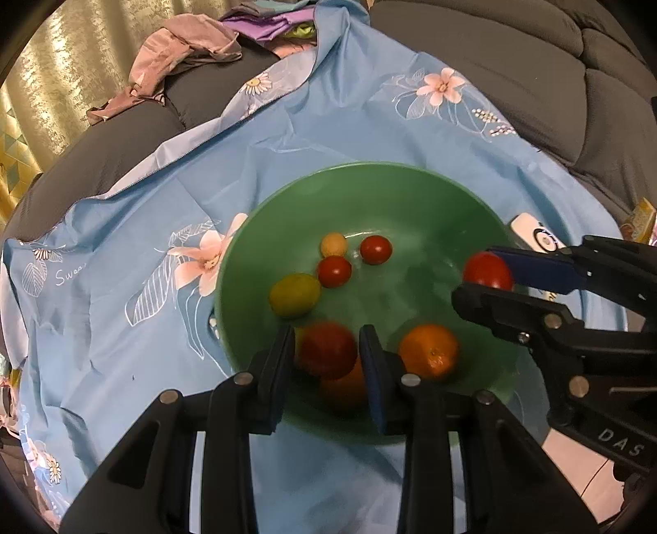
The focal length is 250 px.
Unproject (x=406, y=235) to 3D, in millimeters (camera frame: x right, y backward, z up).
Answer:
(74, -234, 31)

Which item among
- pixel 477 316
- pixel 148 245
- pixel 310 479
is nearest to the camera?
pixel 477 316

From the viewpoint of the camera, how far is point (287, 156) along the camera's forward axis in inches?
14.30

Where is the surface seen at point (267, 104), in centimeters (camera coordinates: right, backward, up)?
(-12.8, -42.8, 33.8)

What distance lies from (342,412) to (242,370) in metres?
0.071

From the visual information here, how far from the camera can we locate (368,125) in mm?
417

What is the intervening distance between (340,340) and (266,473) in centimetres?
13.9

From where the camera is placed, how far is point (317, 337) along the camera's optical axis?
108mm

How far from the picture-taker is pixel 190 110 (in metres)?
0.387

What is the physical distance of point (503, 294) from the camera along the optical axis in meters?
0.082

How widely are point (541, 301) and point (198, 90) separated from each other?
23.86 inches

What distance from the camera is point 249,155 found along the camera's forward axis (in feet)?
1.086

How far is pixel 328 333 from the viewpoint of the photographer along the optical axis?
0.355ft

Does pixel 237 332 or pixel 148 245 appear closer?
pixel 237 332

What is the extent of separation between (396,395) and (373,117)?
50.6 centimetres

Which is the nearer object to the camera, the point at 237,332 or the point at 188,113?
the point at 237,332

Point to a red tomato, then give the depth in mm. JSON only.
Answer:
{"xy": [328, 349], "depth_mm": 104}

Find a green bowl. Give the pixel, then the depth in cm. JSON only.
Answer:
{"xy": [410, 197], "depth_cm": 21.1}

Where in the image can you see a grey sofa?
(534, 82)

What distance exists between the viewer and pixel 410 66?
0.438 m
